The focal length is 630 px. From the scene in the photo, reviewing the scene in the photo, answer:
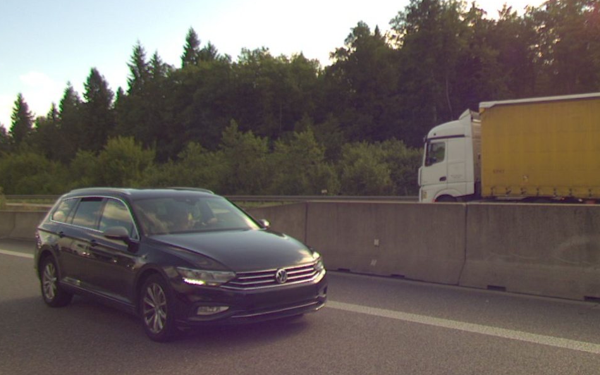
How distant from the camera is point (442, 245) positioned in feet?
30.2

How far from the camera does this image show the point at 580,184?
18.0 m

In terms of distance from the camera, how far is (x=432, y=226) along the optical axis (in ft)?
30.8

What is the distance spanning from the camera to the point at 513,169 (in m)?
19.7

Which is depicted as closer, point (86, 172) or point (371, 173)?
point (371, 173)

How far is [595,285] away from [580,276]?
25 cm

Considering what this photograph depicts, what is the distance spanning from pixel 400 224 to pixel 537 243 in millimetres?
2409

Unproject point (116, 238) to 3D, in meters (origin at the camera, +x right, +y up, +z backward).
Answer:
(-1.91, -0.53, -7.08)

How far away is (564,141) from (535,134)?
3.17 feet

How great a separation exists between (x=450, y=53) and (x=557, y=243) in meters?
73.7

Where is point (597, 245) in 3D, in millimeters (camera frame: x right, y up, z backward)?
(3690, -698, -7415)

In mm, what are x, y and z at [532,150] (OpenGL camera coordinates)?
(7372, 1128, -19162)

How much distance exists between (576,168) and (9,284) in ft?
49.1

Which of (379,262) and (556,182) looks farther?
(556,182)

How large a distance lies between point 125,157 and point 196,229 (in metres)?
59.1

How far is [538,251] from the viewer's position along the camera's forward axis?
26.4 ft

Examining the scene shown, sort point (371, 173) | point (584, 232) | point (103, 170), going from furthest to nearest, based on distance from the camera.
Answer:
point (103, 170)
point (371, 173)
point (584, 232)

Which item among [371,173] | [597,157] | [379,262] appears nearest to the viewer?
[379,262]

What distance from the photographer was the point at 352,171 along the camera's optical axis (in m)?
40.9

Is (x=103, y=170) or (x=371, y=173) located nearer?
(x=371, y=173)

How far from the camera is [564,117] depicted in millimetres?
18372

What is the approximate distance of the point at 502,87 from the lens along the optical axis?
76.4 meters

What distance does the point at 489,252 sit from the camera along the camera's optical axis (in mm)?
8622
